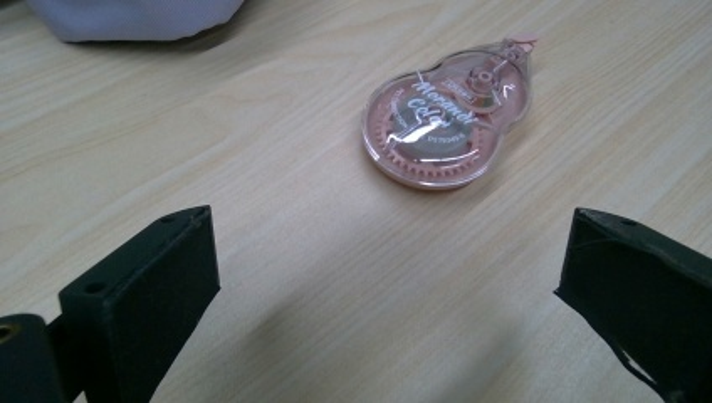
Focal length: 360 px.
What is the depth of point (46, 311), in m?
0.113
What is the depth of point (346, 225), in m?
0.126
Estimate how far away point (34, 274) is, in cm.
11.8
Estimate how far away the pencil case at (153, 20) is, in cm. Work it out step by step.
Physical size ≈ 8.3 cm
Endpoints: (42, 20), (227, 20)
Size in the image = 227 - 42 = 185 px
Distance = focal length · physical size / size in the image = 360 · 8.3 / 185 = 16.2 cm
